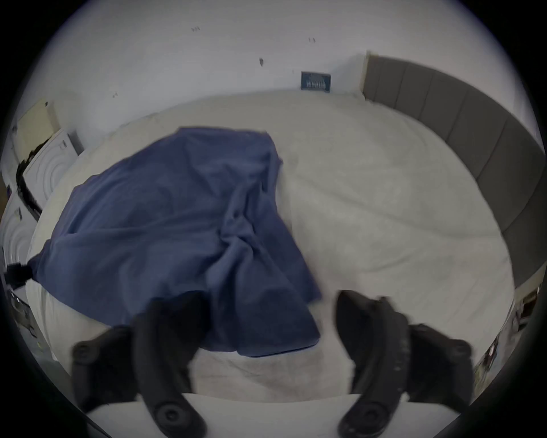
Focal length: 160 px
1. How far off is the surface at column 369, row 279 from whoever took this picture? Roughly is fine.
12 cm.
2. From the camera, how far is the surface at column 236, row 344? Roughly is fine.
It's about 7 cm away.
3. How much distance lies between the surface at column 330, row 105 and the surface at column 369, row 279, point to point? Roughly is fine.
Estimated: 53 cm.
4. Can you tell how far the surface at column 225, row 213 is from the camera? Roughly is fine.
Close to 13 cm.
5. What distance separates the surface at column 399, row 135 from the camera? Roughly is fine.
It's about 30 cm away.
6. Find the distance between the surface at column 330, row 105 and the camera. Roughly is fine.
I'd estimate 42 cm.
